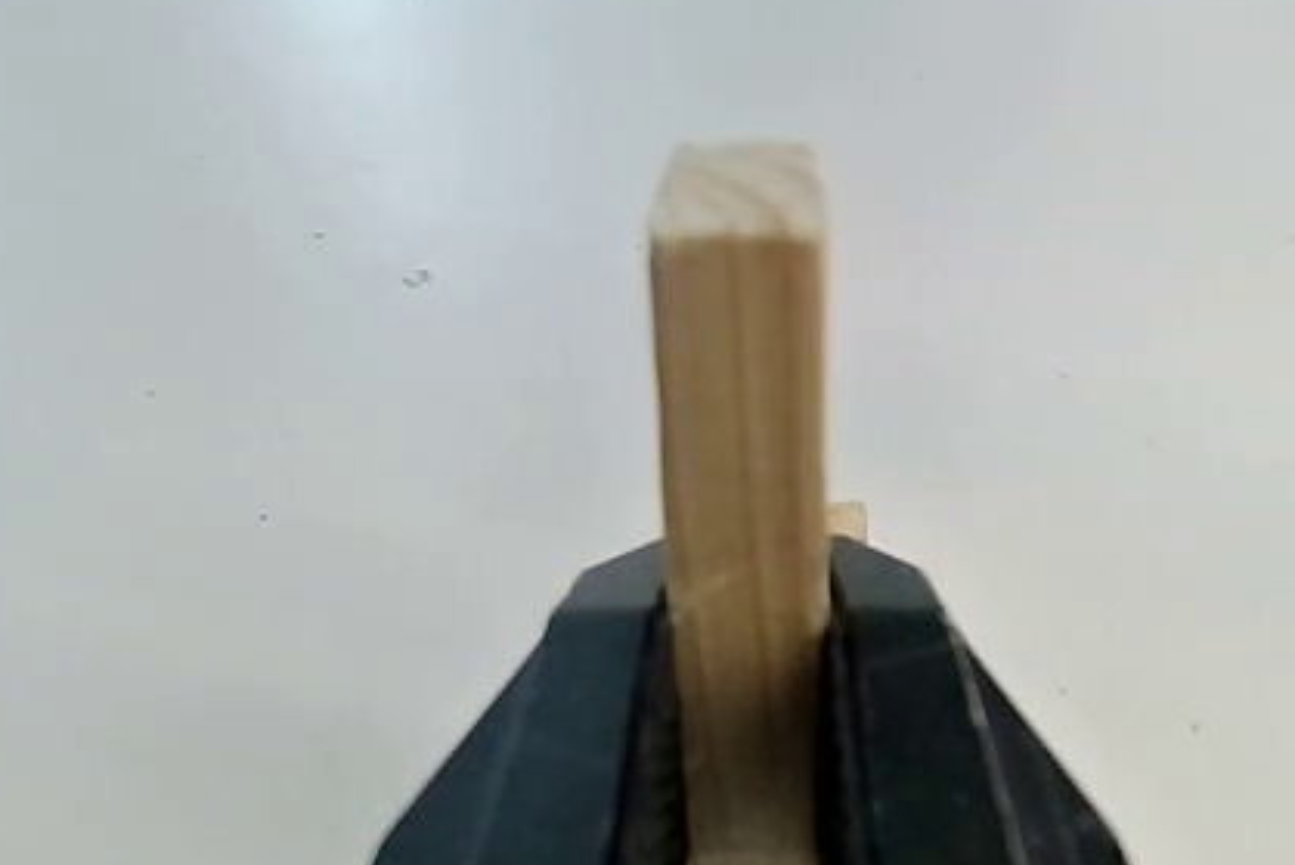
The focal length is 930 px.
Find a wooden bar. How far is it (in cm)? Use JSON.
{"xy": [745, 370], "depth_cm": 6.8}
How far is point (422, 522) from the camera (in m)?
0.21
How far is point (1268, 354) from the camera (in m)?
0.24
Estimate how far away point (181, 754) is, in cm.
18.0
